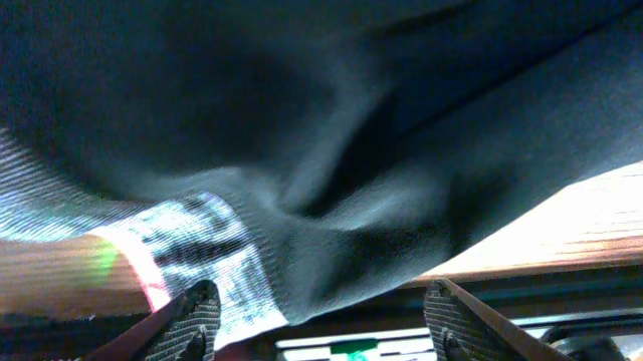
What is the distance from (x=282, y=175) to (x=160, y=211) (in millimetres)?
43

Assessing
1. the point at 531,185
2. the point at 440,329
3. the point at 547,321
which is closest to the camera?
the point at 440,329

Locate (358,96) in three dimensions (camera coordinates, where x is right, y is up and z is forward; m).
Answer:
(0.009, 0.022, 0.087)

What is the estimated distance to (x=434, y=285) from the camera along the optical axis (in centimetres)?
9.2

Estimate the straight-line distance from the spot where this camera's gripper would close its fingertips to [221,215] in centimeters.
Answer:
4.1

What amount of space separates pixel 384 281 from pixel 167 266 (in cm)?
7.9

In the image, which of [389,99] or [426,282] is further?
[426,282]

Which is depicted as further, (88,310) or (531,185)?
(88,310)

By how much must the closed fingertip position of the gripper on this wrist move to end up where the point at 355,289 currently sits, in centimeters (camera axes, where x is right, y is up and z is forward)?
(1.3, -0.8, 3.0)

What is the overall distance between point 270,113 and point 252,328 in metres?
0.088

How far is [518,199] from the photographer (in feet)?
0.366

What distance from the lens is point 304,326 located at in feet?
0.485

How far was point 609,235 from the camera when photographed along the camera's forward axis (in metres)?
0.132

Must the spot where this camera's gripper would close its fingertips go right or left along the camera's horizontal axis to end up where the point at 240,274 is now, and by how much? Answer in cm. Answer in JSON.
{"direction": "left", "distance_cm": 2.9}

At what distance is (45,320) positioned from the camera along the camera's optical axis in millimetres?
162

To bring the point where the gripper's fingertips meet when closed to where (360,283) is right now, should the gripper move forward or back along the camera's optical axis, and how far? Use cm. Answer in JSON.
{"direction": "forward", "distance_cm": 2.9}

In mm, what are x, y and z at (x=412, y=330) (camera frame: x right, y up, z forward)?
(39, -67, 144)

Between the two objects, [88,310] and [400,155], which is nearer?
[400,155]

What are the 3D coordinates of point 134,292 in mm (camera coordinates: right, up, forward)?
(-86, -51, 146)

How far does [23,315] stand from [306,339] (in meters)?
0.139

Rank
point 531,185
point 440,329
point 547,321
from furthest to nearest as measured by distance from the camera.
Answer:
point 547,321
point 531,185
point 440,329

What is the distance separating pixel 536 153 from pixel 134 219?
130mm

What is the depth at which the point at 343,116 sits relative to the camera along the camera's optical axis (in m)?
0.090

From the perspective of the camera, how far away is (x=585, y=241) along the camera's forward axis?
0.135 meters

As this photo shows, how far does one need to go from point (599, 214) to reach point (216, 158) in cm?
14.0

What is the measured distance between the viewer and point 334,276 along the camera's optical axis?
0.122m

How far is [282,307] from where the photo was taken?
12.7 cm
